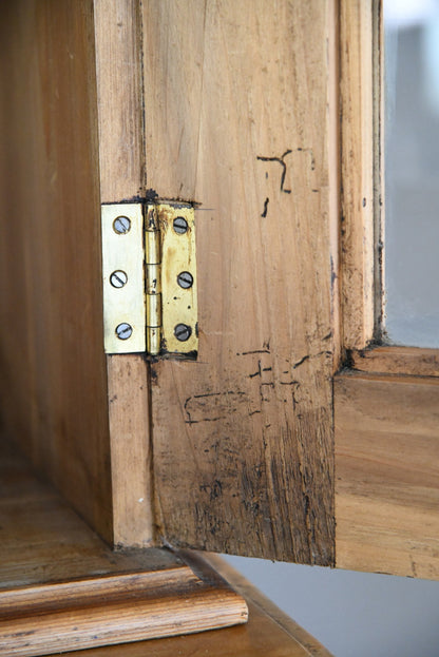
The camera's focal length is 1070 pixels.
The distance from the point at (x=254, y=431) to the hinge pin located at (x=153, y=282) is 8 cm.
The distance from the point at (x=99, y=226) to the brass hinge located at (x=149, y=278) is 3 cm.
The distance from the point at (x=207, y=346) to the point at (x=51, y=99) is 15 cm.
